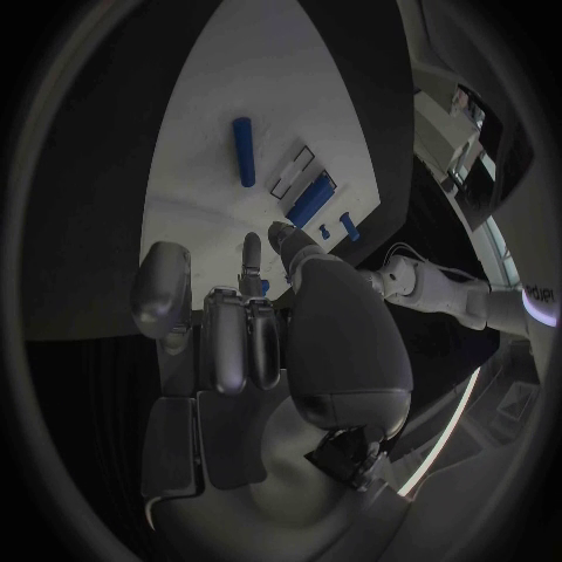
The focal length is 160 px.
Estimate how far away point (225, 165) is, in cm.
12.9
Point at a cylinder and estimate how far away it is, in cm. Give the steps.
Pixel: (244, 151)
Edge pixels: (240, 117), (249, 187)
Span in the image = √((249 − 240)² + (187 − 117)²) = 71 px
Real span ≈ 5.4 cm
Distance from the camera = focal length × real span ÷ span in the image = 160 × 5.4 ÷ 71 = 12.2 cm
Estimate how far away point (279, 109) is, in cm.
10.7
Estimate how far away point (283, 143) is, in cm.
13.5
